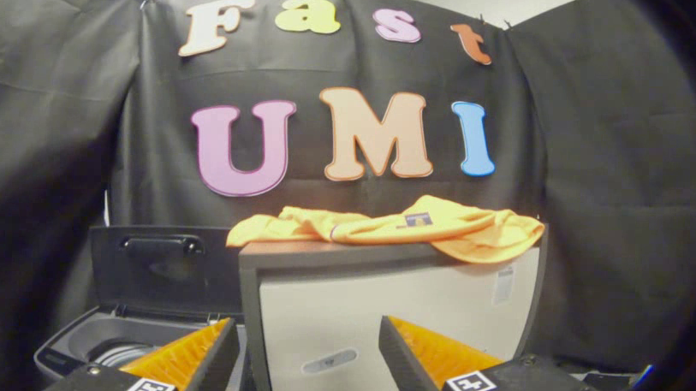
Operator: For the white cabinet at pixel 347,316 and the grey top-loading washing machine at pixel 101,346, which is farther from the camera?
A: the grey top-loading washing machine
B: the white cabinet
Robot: A
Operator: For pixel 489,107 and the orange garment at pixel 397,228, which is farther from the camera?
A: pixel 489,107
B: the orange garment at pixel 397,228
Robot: A
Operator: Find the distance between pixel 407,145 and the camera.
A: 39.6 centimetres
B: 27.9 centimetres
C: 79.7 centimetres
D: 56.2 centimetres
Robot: C
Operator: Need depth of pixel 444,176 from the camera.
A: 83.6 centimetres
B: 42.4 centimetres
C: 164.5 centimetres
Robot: A
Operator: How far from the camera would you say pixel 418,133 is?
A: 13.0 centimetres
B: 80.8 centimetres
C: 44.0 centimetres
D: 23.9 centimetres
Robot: B
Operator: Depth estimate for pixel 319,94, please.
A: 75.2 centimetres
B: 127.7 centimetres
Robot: A
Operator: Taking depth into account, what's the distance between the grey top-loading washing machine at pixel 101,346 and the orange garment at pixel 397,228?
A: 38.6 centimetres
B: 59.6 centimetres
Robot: B
